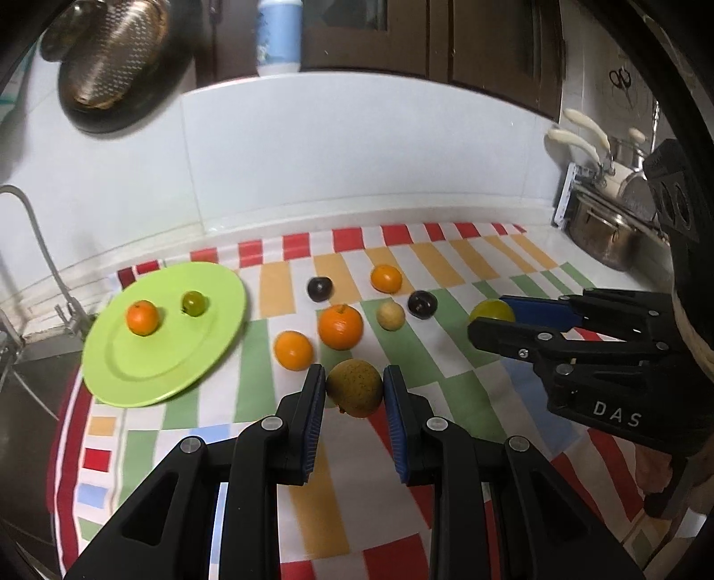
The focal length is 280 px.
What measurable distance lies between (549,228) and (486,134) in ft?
0.934

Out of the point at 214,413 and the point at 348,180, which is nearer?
the point at 214,413

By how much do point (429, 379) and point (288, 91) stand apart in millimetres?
356

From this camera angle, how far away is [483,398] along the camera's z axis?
0.654 feet

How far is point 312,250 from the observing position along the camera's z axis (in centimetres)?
37.0

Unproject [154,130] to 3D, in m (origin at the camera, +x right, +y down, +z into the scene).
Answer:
(-0.251, -0.218, 0.224)

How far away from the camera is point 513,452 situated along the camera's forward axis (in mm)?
61

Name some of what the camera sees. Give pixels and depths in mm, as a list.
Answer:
- yellow-green fruit [491, 310]: 148 mm
- green fruit [193, 304]: 256 mm
- speckled brown fruit [355, 387]: 112 mm
- striped cloth [446, 268]: 347 mm

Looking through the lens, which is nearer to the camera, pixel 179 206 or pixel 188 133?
pixel 188 133

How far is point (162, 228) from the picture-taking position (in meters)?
0.312

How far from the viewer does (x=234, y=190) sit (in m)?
0.319

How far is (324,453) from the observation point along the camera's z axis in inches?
6.64

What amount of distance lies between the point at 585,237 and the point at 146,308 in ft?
2.454

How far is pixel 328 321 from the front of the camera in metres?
0.230

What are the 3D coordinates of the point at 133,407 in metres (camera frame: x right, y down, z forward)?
(-0.186, 0.088, 0.163)

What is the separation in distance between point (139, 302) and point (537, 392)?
40.9 centimetres

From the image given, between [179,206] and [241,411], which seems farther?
[179,206]

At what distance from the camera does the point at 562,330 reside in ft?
0.422
